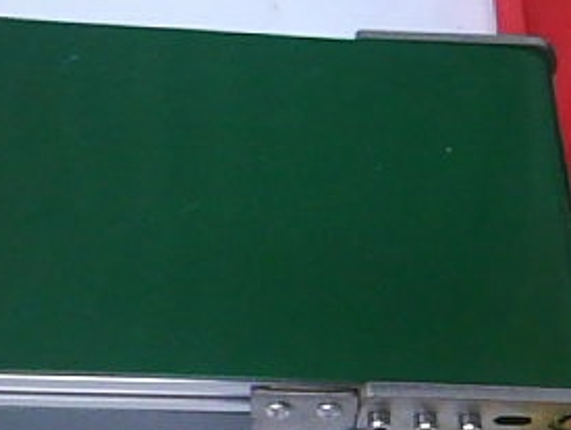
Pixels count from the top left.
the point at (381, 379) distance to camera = 31.0 centimeters
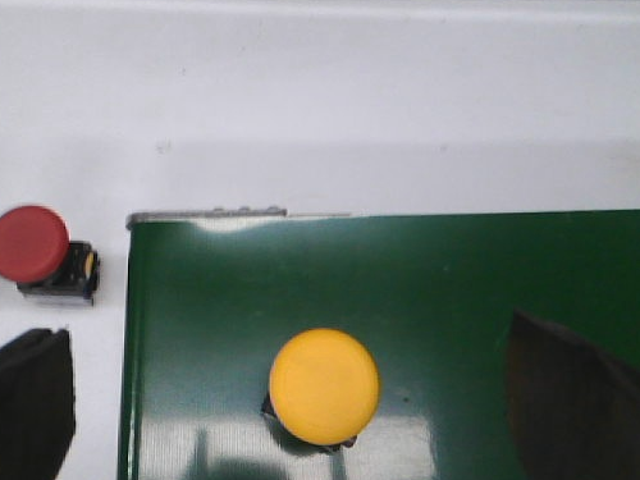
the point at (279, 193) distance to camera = 39.2 centimeters
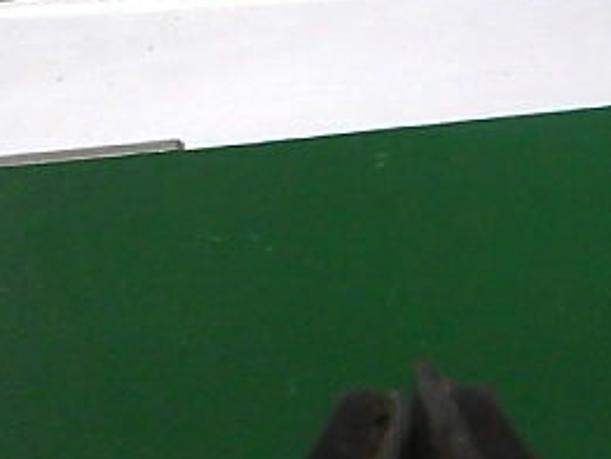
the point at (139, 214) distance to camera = 36.4 centimeters
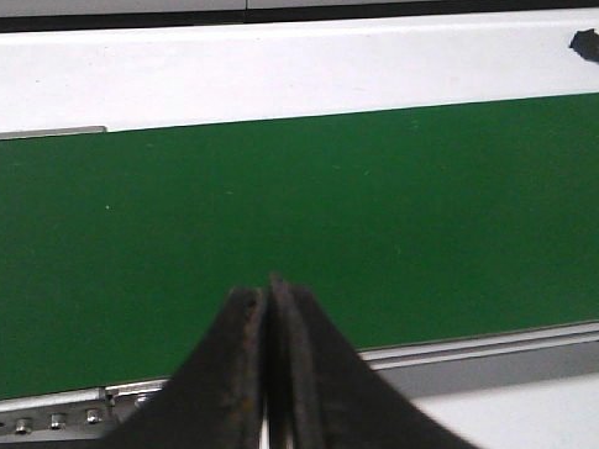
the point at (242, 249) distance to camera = 30.5 centimeters
